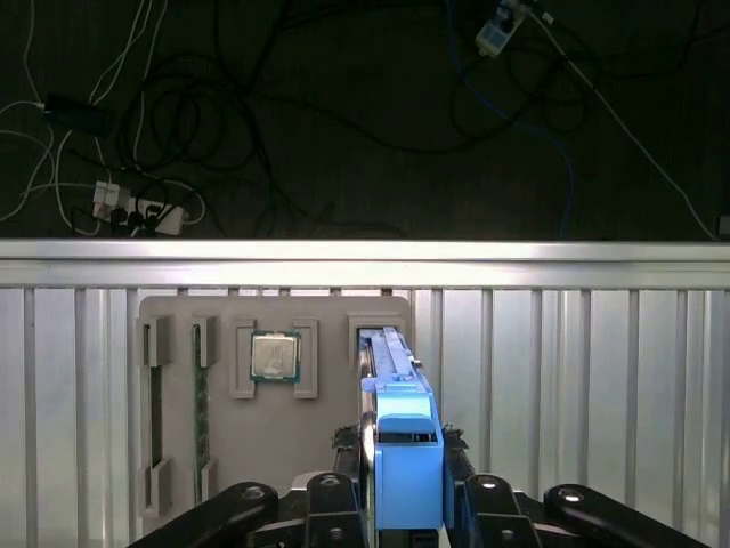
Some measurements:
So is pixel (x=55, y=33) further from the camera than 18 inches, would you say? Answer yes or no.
Yes.
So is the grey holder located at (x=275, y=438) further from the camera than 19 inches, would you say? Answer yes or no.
No.
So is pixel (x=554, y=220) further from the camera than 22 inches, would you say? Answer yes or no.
Yes.
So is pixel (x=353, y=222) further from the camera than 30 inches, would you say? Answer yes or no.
Yes.
